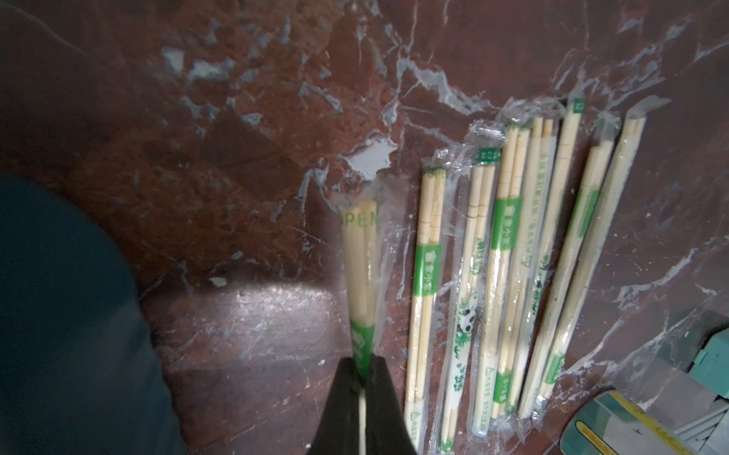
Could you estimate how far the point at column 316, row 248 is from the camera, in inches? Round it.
Around 4 inches
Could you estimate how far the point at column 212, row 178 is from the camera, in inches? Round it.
Around 4 inches
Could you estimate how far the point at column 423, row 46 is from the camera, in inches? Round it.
Around 4 inches
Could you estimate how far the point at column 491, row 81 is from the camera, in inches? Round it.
Around 4 inches
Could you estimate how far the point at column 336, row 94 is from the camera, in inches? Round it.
Around 4 inches
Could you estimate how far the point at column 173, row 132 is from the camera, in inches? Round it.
Around 3 inches
